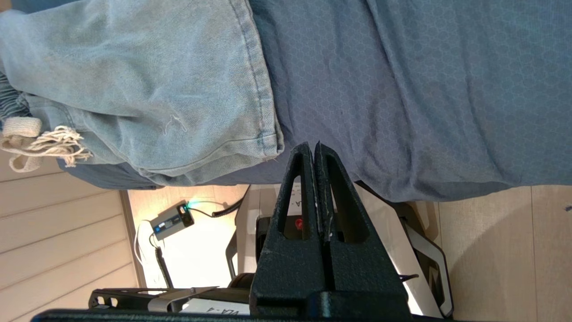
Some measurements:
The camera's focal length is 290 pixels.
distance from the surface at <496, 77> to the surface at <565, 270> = 0.745 m
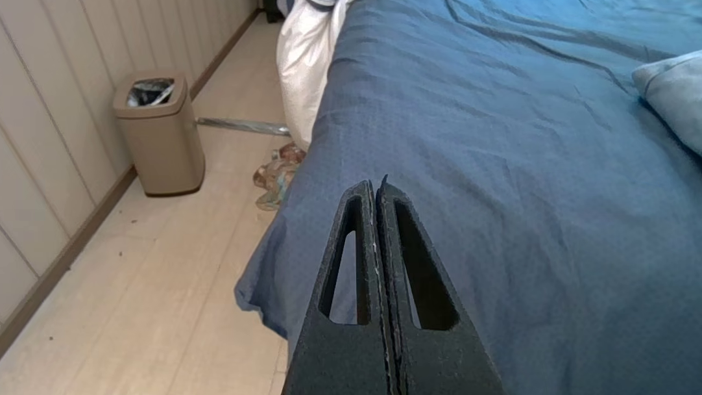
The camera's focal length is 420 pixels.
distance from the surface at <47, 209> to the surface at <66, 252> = 0.135 m
